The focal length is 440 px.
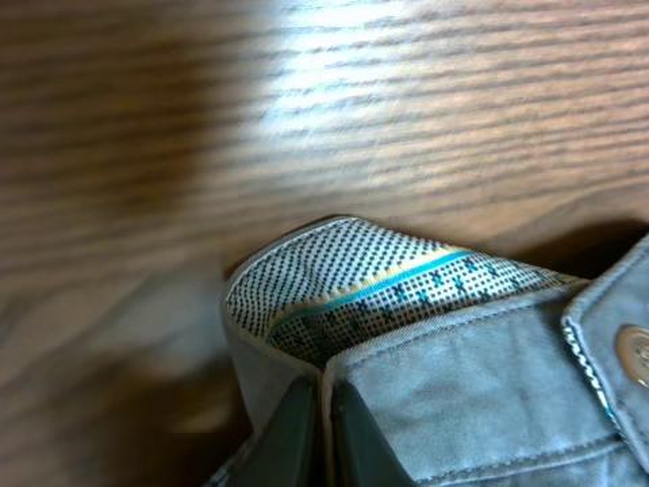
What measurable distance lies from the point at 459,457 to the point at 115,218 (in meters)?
0.100

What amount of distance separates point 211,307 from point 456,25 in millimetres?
96

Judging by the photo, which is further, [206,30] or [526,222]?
[526,222]

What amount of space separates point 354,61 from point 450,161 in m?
0.037

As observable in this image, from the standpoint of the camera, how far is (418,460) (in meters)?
0.103

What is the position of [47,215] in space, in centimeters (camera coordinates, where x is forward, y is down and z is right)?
(10.3, -0.7, -6.5)

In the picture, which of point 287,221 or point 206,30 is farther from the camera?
point 287,221

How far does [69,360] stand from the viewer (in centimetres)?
11.8

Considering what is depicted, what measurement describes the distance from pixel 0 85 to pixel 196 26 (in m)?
0.042

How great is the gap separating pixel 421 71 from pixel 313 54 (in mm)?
27

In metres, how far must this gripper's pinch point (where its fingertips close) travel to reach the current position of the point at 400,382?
0.019

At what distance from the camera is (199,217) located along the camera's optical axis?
111mm

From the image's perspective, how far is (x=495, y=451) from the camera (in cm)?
10.6

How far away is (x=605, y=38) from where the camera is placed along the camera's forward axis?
0.114 metres

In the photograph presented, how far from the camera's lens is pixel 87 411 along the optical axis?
0.126 metres

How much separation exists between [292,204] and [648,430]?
11.5cm

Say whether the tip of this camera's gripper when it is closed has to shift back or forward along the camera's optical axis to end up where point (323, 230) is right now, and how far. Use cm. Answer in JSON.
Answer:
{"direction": "forward", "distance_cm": 1.9}

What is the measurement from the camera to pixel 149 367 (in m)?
0.124

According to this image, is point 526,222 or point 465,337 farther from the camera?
point 526,222

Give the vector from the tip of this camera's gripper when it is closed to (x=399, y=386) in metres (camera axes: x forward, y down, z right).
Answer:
(0.005, -0.001, 0.018)

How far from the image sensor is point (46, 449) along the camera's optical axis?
128mm

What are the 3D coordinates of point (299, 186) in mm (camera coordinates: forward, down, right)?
(113, -15, -6)

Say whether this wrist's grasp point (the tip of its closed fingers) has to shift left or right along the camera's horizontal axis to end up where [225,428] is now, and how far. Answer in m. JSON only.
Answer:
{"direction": "left", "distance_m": 0.031}

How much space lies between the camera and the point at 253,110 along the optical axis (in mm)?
103

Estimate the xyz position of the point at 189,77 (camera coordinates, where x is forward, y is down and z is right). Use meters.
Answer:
(0.097, -0.037, -0.030)
